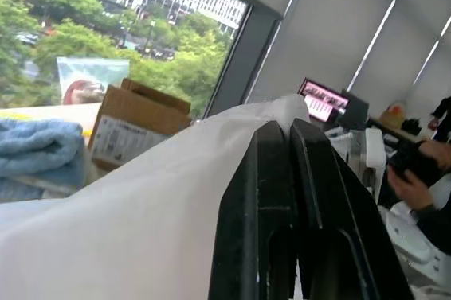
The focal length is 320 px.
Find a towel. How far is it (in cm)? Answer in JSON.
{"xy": [41, 152], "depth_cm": 36.8}
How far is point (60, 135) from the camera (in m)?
0.38
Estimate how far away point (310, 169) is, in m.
0.07
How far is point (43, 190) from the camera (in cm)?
36.3
